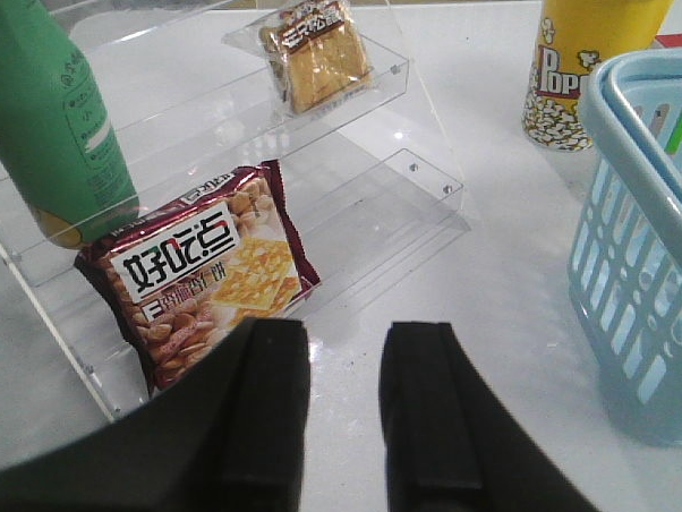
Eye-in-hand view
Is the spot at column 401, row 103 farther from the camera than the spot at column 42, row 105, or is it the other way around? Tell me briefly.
The spot at column 401, row 103 is the more distant one.
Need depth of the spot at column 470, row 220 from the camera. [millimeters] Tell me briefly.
That's 528 millimetres.
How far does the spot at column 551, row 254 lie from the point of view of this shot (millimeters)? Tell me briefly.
498 millimetres from the camera.
